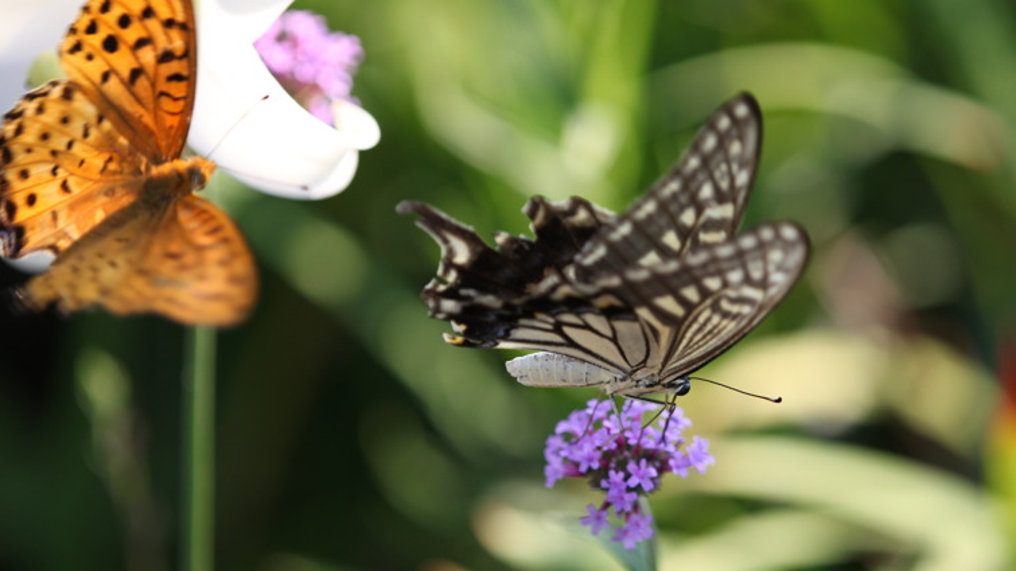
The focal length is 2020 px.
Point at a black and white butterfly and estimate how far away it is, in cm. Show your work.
Pixel: (623, 274)
Endpoints: (447, 334), (802, 229)
Apparent size = sqrt((802 - 447)^2 + (334 - 229)^2) = 370 px
True size: about 6.1 cm
Distance from the camera = focal length * true size / apparent size = 2020 * 6.1 / 370 = 33.3 cm
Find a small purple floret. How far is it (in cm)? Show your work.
Pixel: (622, 461)
Endpoints: (545, 465), (712, 457)
Apparent size = sqrt((712 - 545)^2 + (465 - 457)^2) = 167 px
True size: about 2.8 cm
Distance from the camera = focal length * true size / apparent size = 2020 * 2.8 / 167 = 33.9 cm
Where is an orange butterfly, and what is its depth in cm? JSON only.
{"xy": [119, 159], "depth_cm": 35.0}
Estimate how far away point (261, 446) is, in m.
0.645
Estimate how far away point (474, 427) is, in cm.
59.7
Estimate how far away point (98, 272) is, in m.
0.341
